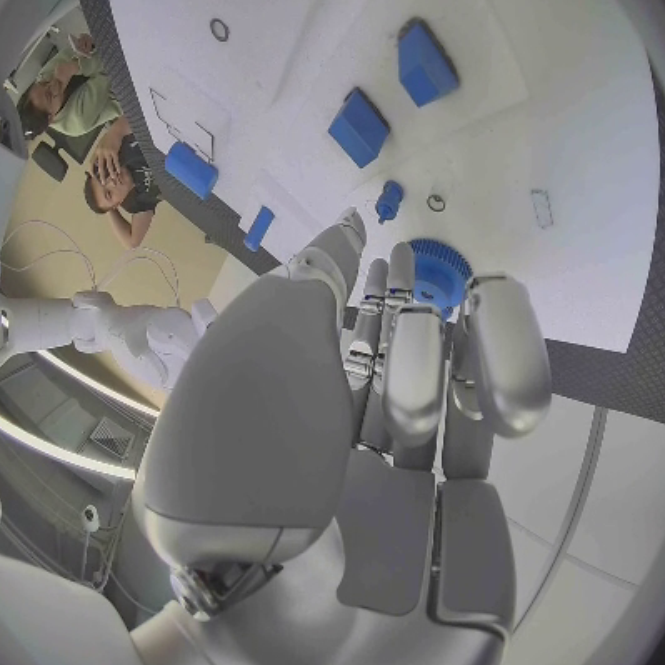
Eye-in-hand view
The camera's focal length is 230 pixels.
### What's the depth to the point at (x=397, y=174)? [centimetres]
Roughly 11 cm

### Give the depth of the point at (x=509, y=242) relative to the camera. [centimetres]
Roughly 10 cm

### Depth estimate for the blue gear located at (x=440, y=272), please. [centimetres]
Roughly 15 cm

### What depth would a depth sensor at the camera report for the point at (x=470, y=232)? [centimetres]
Roughly 11 cm

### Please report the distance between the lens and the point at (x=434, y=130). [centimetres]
Roughly 7 cm

